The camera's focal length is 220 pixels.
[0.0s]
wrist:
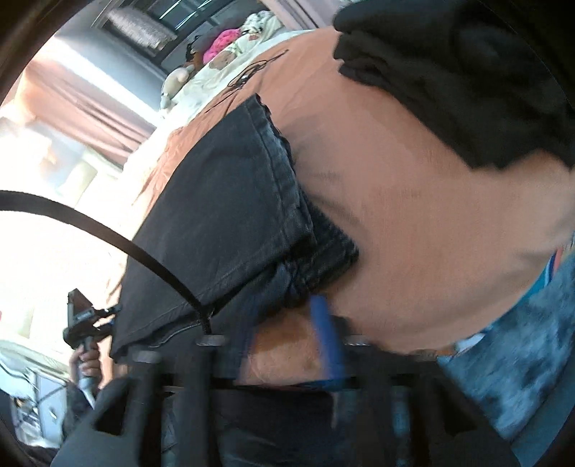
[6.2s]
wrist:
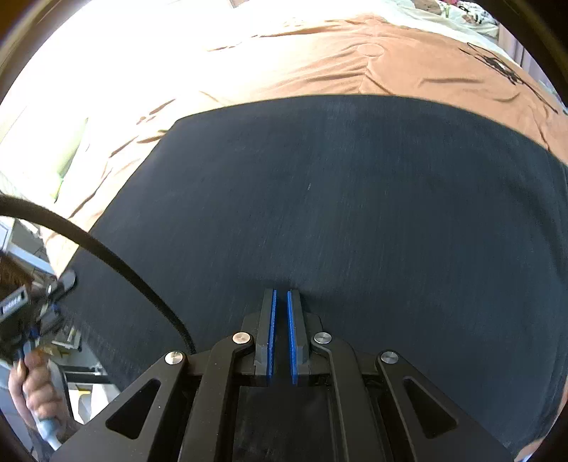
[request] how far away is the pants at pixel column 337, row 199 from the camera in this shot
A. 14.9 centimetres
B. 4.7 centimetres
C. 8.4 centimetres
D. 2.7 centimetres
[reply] A
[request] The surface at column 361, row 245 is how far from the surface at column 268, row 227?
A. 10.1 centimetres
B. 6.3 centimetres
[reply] B
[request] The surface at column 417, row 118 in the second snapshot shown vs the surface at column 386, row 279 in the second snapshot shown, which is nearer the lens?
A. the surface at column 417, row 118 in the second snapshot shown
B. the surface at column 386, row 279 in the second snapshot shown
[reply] B
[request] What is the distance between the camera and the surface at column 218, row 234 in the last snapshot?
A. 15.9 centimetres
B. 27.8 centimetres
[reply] A
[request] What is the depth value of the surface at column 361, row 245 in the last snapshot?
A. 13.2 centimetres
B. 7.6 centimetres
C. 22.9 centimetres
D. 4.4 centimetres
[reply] A
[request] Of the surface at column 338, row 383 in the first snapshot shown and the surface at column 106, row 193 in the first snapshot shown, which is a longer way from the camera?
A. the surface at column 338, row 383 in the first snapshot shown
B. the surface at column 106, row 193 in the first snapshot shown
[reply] B
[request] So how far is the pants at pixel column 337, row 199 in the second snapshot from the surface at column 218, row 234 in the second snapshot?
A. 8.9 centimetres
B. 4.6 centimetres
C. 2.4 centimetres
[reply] A
